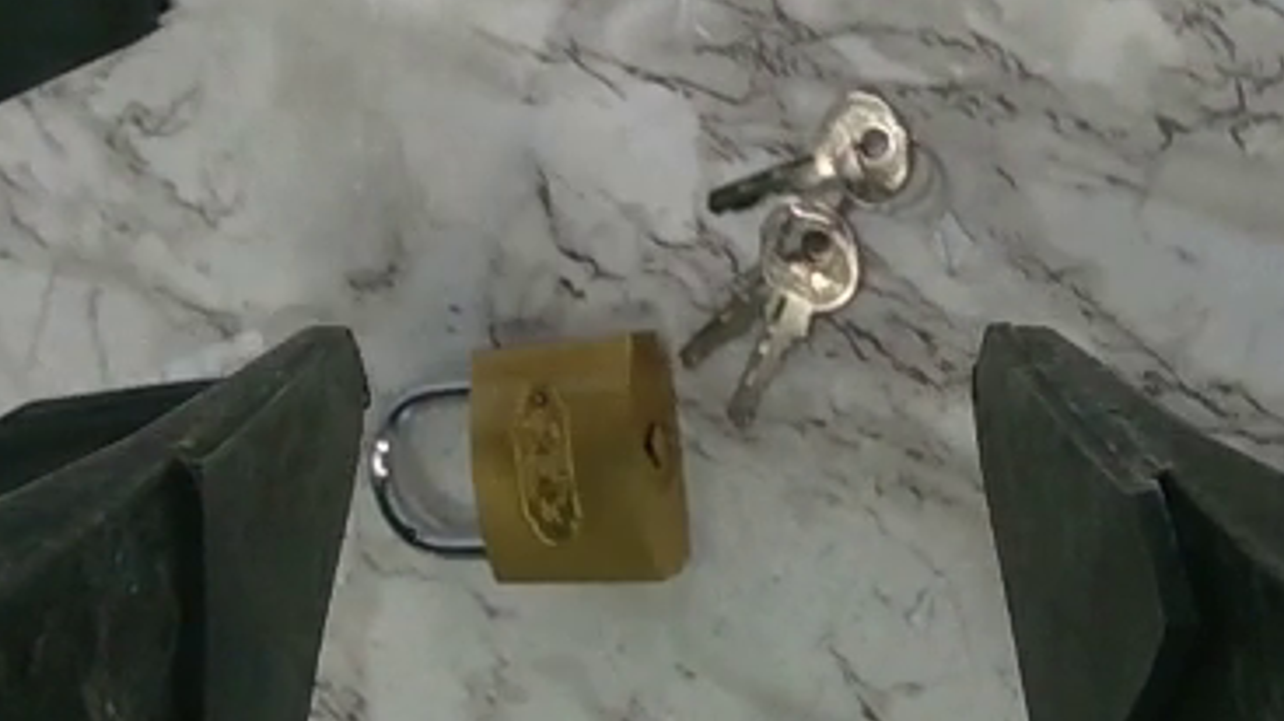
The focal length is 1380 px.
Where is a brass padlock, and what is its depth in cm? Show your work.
Position in the image: (572, 421)
Edges: (512, 349), (538, 579)
Span in the image = sqrt((538 - 512)**2 + (579 - 349)**2) = 231 px
True span ~ 4.5 cm
Depth = focal length * true span / span in the image = 1380 * 4.5 / 231 = 26.9 cm
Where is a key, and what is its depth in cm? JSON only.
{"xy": [858, 155], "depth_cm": 25.9}
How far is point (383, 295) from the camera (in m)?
0.312
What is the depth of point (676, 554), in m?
0.268
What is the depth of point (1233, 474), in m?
0.098
